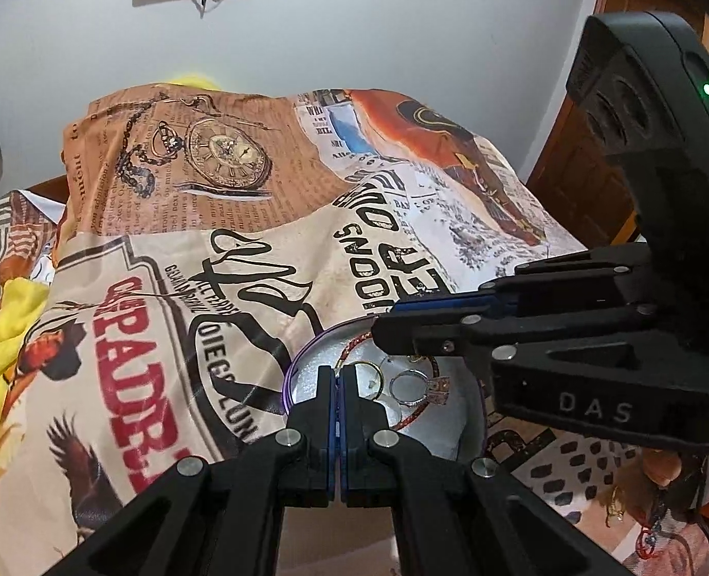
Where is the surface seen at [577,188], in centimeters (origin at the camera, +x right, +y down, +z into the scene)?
(138.8, -62.1, 153.1)

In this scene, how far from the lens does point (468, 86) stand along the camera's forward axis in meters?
1.31

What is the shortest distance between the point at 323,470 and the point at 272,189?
0.38m

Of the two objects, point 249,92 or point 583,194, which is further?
point 583,194

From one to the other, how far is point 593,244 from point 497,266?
6.101ft

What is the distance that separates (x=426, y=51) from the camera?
1.11 meters

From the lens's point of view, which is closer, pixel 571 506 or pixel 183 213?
pixel 571 506

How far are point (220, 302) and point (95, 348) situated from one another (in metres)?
0.09

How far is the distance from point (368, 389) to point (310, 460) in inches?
2.99

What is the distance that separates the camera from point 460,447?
0.13m

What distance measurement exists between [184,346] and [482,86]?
179.3 cm

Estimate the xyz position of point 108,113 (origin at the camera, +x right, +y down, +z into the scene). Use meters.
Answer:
(-0.311, -0.229, 0.267)

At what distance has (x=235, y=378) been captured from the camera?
15.3 cm

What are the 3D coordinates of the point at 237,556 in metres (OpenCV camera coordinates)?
(-0.020, 0.049, 0.039)

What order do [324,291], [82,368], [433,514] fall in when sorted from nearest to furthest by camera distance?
[433,514]
[82,368]
[324,291]

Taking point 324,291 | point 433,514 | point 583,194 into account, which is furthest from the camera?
point 583,194

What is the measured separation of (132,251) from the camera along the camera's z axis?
0.868ft

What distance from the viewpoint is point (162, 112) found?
30.5cm

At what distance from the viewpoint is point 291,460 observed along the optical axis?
71 millimetres

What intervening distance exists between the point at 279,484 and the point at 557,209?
2205 mm

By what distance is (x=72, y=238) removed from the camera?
0.731ft

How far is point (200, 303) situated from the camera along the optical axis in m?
0.20

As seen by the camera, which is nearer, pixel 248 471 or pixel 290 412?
pixel 248 471
